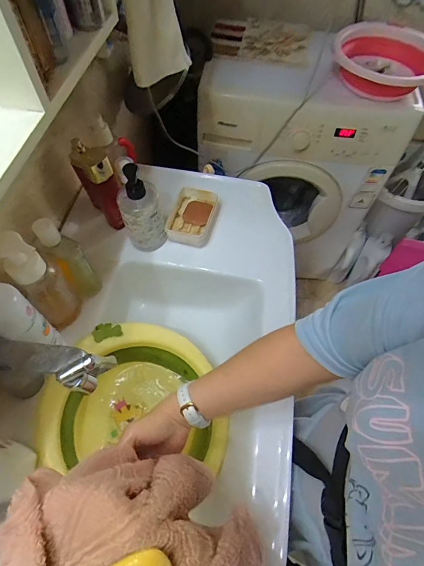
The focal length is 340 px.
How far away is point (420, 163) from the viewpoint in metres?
1.576

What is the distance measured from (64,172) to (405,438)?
0.647 meters

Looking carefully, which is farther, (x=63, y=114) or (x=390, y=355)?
(x=63, y=114)

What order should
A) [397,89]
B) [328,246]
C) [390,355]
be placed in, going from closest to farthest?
[390,355] < [397,89] < [328,246]

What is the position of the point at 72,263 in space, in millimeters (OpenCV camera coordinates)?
(-217, -30, 524)

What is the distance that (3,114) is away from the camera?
0.358 m

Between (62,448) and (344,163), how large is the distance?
102.3 centimetres

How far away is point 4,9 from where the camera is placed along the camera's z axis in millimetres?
287

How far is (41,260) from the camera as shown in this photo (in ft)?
1.551

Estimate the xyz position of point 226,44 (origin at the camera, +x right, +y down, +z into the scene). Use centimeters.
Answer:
(4.4, -71.4, 100.6)

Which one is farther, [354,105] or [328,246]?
[328,246]

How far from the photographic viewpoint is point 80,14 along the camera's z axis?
1.426 feet

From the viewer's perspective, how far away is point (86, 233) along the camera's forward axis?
680 mm

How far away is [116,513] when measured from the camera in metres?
0.229

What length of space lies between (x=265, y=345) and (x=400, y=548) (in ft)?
0.695

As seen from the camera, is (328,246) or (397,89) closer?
(397,89)

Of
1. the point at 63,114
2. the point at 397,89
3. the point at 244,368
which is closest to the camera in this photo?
the point at 244,368

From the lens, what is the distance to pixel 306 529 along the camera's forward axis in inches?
17.03

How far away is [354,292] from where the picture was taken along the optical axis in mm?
354

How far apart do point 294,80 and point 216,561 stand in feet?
3.736

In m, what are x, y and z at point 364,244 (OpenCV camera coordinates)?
(0.678, -0.172, 1.500)

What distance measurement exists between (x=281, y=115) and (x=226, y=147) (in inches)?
7.11

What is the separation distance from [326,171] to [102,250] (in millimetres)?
748
